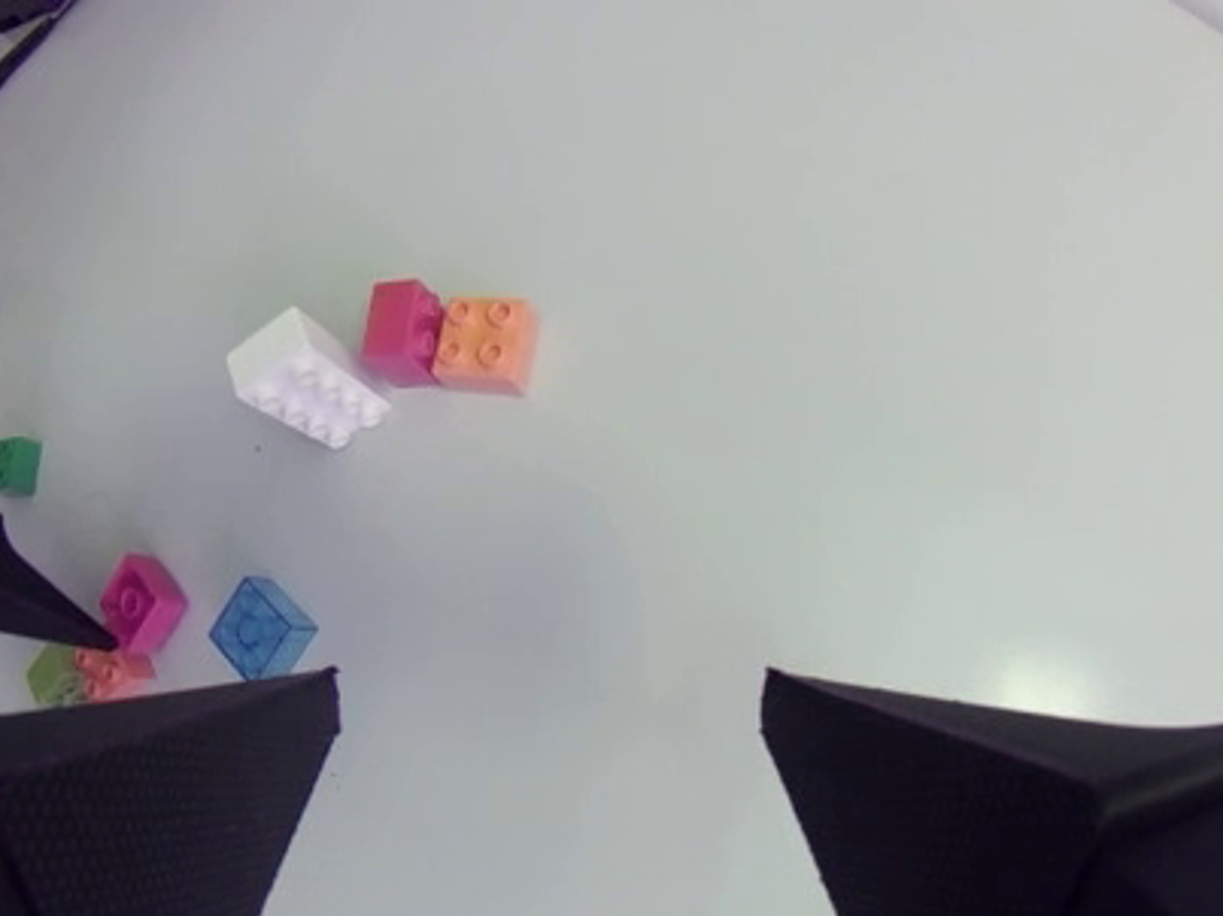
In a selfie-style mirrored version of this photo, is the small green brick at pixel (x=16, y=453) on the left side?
no
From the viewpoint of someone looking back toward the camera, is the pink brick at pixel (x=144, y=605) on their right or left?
right
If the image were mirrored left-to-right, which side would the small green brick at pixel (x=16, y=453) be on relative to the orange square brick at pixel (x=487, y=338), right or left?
right
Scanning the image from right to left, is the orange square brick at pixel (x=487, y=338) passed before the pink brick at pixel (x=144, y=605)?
yes
